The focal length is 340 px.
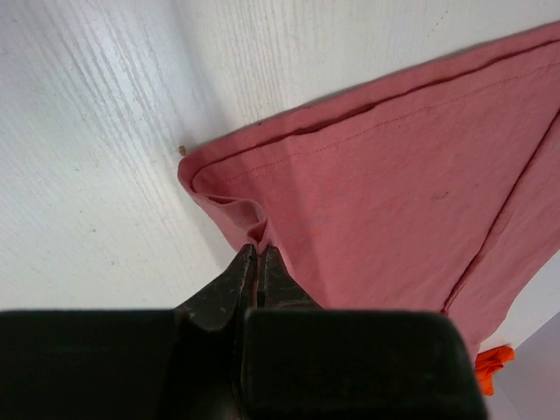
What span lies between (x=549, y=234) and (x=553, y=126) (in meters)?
0.160

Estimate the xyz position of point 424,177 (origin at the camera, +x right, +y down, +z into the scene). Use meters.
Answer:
(0.107, -0.026, 0.242)

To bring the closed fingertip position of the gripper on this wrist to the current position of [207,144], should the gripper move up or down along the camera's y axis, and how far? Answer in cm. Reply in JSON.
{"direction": "up", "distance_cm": 5.3}

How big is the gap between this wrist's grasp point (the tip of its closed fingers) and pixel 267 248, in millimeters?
15

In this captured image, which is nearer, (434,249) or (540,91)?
(540,91)

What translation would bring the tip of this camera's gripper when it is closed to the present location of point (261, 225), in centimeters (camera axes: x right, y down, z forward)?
(0.0, -1.1, 0.6)

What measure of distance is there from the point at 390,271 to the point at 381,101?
193 mm

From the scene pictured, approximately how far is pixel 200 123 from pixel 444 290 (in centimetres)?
34.8

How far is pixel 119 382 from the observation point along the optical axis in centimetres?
3.1

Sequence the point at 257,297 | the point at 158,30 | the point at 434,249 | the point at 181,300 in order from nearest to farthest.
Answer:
the point at 257,297, the point at 158,30, the point at 181,300, the point at 434,249

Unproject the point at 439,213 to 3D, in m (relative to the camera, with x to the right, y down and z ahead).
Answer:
(0.136, 0.001, 0.280)

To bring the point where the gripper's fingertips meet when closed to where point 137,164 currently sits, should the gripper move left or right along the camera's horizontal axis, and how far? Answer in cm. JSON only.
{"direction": "left", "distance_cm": 6.8}

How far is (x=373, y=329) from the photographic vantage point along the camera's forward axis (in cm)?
3.3

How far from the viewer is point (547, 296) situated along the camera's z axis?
0.504 m

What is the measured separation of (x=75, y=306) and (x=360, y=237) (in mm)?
230

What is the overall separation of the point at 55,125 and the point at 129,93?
3.9 cm

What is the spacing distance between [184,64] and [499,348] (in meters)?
0.781

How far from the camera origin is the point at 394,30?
16.2cm

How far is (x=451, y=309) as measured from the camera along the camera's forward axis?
1.412 feet

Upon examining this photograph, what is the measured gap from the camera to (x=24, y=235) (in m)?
0.201

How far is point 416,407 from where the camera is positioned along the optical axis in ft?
0.096

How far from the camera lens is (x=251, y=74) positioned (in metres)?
0.162

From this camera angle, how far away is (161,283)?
26.4 centimetres

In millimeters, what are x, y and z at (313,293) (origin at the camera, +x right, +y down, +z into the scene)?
(38, 76, 327)

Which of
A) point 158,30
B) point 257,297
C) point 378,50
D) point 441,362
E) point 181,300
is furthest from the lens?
point 181,300

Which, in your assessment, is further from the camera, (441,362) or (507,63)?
(507,63)
